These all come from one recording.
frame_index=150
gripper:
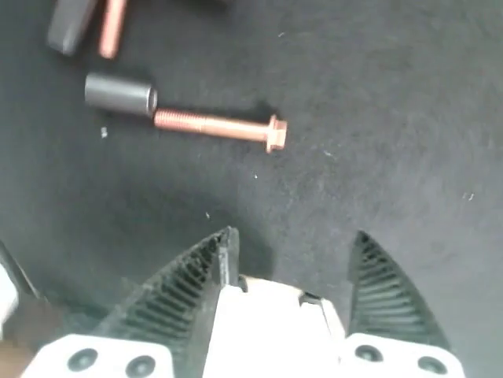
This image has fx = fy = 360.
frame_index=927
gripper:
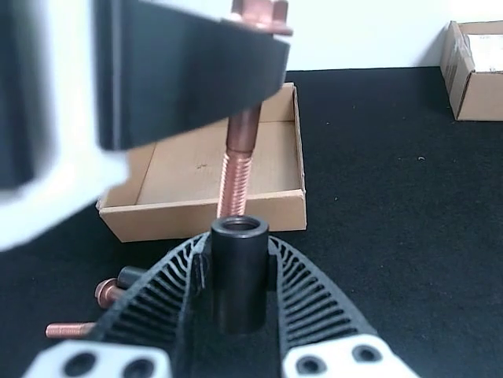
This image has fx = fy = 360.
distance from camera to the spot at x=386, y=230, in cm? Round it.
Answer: Roughly 28 cm.
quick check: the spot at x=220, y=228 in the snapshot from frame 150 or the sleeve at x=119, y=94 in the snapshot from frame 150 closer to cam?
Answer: The sleeve at x=119, y=94 in the snapshot from frame 150.
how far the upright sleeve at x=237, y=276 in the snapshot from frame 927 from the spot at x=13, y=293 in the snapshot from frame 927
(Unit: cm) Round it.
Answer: Roughly 27 cm.
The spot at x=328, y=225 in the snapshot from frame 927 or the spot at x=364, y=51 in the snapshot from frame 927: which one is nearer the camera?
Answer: The spot at x=328, y=225 in the snapshot from frame 927.
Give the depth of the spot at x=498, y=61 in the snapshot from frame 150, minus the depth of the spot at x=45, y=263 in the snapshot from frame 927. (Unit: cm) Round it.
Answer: -12 cm.
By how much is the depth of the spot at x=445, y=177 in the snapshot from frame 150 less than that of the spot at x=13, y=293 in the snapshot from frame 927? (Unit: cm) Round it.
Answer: 8 cm.
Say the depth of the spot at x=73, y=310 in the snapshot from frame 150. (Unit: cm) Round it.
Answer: Roughly 26 cm.
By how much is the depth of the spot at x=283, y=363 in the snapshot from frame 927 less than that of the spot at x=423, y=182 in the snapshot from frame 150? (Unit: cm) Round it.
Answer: 14 cm.
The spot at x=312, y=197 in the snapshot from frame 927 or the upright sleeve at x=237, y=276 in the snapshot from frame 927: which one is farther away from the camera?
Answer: The spot at x=312, y=197 in the snapshot from frame 927.
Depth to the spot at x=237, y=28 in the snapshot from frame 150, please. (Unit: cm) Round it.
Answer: Roughly 19 cm.
